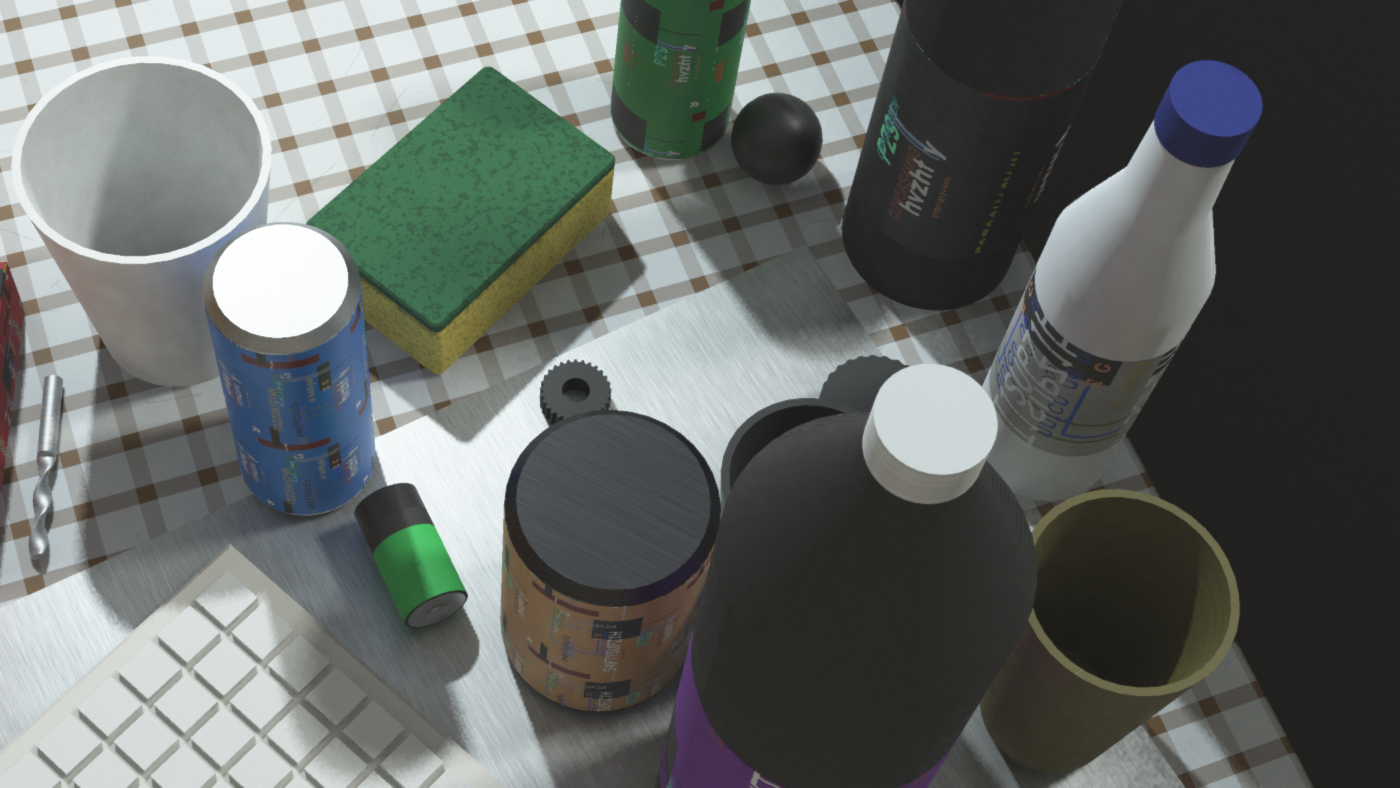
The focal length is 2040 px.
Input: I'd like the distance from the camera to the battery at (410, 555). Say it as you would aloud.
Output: seventy-six centimetres
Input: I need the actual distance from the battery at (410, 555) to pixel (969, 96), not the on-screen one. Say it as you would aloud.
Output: twenty-seven centimetres
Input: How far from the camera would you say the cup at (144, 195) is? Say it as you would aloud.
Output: eighty-one centimetres
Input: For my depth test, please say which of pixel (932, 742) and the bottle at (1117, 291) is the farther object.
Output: the bottle at (1117, 291)
